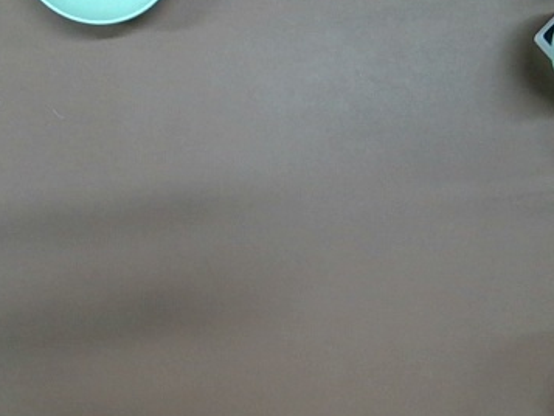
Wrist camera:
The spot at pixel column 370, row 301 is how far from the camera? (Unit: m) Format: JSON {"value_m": 0.575}
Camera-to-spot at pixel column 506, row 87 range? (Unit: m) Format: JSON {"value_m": 0.556}
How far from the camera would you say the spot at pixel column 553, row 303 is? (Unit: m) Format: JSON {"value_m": 0.584}
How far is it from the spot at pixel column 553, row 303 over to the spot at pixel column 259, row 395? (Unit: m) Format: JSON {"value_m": 0.293}
